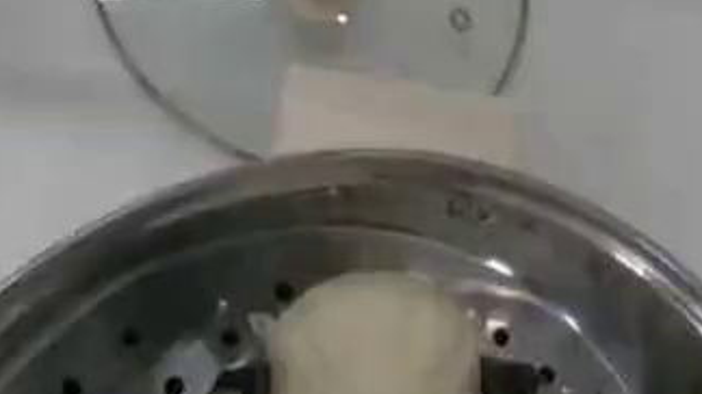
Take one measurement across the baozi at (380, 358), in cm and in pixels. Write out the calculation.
True span ≈ 5.9 cm
Edges: (269, 358), (479, 358)
Apparent span = 479 - 269 = 210 px
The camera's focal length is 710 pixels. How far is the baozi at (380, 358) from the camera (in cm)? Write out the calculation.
Depth = focal length × true span / apparent span = 710 × 5.9 / 210 = 19.9 cm
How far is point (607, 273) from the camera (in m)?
0.213
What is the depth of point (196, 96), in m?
0.416
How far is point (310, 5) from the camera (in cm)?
43.3
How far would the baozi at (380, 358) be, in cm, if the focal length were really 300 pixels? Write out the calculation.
Depth = focal length × true span / apparent span = 300 × 5.9 / 210 = 8.4 cm
